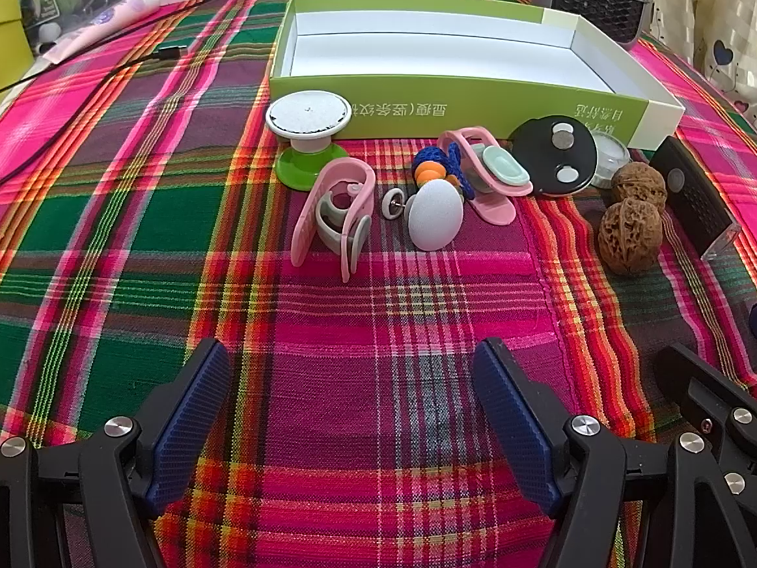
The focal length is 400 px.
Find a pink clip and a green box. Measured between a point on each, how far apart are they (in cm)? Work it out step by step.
Pink clip: at (352, 172), depth ≈ 15.3 cm
Green box: at (530, 60), depth ≈ 26.0 cm
Difference in the image plane ≈ 17.4 cm
Depth difference = 26.0 - 15.3 = 10.7 cm
Total distance = √(difference in the image plane² + depth difference²) = √(17.4² + 10.7²) = 20.4 cm
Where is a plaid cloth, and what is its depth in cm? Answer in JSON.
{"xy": [352, 501], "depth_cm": 9.2}
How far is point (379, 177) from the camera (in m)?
0.174
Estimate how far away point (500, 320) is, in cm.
12.9
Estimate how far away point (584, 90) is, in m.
0.165
